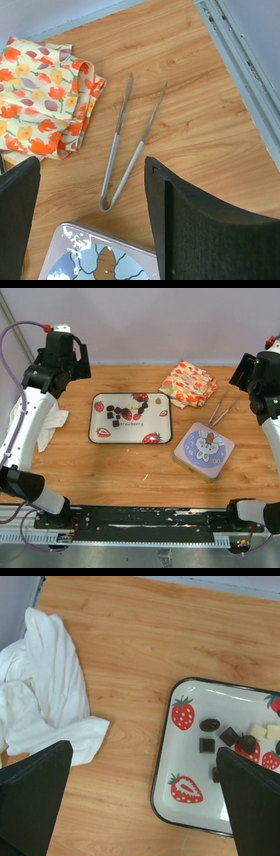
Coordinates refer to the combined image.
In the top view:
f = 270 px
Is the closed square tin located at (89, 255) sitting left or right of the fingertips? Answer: left
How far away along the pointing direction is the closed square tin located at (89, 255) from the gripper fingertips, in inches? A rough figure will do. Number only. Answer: 1
